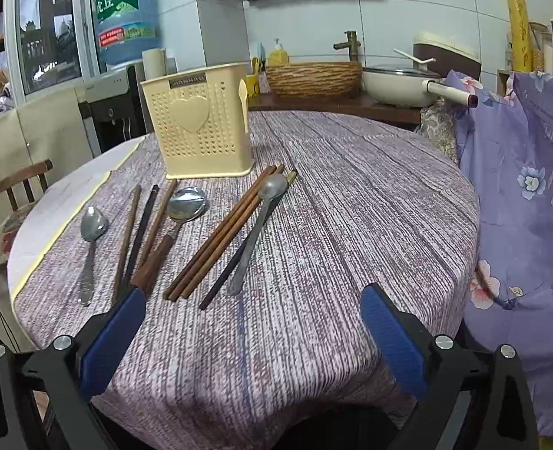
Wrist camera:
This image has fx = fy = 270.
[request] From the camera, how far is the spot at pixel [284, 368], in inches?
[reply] 5.4 in
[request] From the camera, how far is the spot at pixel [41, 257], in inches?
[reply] 9.0 in
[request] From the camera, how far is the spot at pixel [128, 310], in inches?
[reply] 3.6 in
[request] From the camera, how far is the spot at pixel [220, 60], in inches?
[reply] 38.5 in
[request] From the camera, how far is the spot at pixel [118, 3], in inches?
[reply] 23.9 in
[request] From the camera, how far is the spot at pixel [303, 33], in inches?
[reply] 40.7 in
